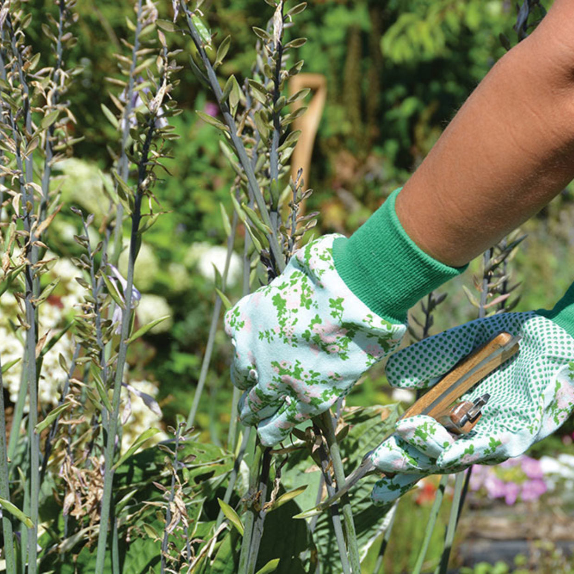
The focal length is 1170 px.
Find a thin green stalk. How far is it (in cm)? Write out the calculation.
Location: (213, 331)
Endpoints: (192, 426), (233, 210)
Span in the image = √((233 - 192)² + (426 - 210)²) = 220 px
Real span ≈ 19.9 cm
Distance = focal length × real span / span in the image = 1170 × 19.9 / 220 = 105.8 cm
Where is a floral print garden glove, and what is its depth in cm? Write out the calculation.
Location: (325, 321)
Endpoints: (240, 417), (408, 236)
Span in the image = √((408 - 240)² + (417 - 236)²) = 247 px
Real span ≈ 16.1 cm
Distance = focal length × real span / span in the image = 1170 × 16.1 / 247 = 76.3 cm
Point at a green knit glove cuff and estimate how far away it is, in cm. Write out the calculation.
Location: (388, 265)
Endpoints: (353, 233), (421, 296)
Span in the image = √((421 - 353)² + (296 - 233)²) = 93 px
Real span ≈ 6.0 cm
Distance = focal length × real span / span in the image = 1170 × 6.0 / 93 = 75.5 cm
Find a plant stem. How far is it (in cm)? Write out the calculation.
Location: (234, 139)
Endpoints: (182, 1), (283, 267)
Span in the image = √((283 - 182)² + (267 - 1)²) = 285 px
Real span ≈ 18.2 cm
Distance = focal length × real span / span in the image = 1170 × 18.2 / 285 = 74.7 cm
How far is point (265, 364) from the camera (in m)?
0.773
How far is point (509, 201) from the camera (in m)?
0.738
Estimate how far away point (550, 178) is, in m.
0.740
